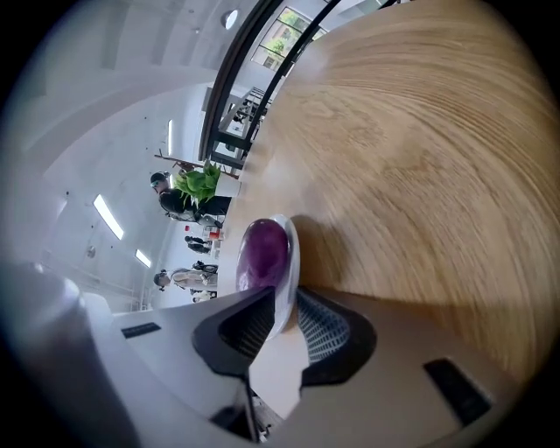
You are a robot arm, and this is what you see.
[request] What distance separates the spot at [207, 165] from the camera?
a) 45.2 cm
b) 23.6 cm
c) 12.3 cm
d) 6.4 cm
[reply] a)
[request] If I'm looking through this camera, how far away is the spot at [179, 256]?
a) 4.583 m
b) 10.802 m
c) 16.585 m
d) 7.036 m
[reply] a)
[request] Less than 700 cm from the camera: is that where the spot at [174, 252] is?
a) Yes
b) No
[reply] a)
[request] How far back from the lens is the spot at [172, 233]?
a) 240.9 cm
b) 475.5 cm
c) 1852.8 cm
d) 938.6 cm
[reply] b)
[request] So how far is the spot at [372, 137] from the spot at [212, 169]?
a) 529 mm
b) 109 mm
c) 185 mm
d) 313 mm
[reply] a)
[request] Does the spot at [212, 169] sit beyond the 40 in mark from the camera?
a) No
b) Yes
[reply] a)
